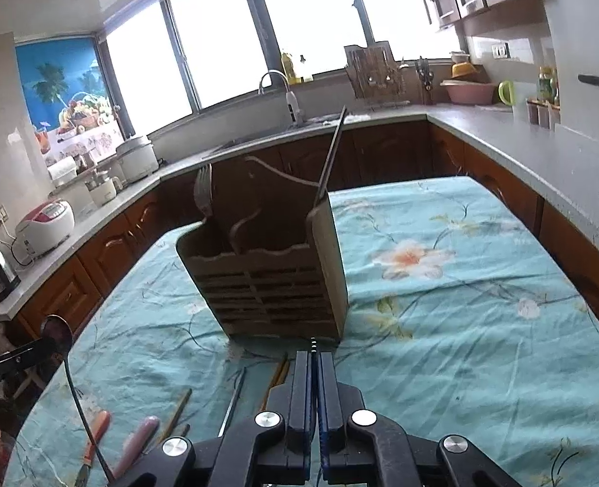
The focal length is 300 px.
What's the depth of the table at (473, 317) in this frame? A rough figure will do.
about 0.25 m
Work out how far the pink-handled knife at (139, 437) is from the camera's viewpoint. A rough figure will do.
about 0.21 m
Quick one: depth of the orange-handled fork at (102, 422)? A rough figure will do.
about 0.23 m
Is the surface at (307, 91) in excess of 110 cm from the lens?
yes
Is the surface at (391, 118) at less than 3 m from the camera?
yes
